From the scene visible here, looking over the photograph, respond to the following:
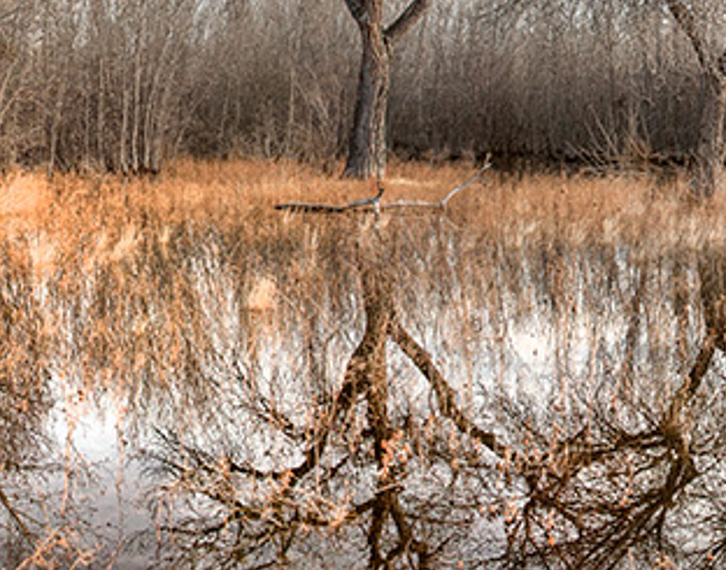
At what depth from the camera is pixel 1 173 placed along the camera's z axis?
2154cm

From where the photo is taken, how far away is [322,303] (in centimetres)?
1005

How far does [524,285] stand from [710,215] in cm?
579

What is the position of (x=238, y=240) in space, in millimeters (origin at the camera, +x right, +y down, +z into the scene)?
(-1571, -580, 13814)

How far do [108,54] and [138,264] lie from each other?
14482 millimetres

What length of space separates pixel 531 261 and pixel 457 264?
1008 mm

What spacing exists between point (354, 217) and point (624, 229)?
408 centimetres

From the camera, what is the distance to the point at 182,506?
18.8ft

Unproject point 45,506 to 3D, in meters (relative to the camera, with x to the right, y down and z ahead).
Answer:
(-1.60, 1.10, 5.71)

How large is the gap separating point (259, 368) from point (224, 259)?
4605 millimetres

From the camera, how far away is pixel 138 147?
87.3 ft

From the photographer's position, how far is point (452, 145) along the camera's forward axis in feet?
109

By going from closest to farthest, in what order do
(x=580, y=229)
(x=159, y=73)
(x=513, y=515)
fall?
(x=513, y=515)
(x=580, y=229)
(x=159, y=73)

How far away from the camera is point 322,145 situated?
2530cm

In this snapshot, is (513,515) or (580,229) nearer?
(513,515)

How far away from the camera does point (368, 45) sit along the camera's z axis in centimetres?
2074

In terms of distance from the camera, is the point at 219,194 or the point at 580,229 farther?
the point at 219,194

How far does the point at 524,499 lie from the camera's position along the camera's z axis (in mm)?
5696

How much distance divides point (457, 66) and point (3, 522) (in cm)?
2897

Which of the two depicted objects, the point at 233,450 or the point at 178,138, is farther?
the point at 178,138

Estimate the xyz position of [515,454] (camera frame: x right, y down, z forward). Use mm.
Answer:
(864, 943, 6221)

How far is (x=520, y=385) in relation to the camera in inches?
302

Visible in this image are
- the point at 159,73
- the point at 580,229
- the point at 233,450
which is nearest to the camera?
the point at 233,450
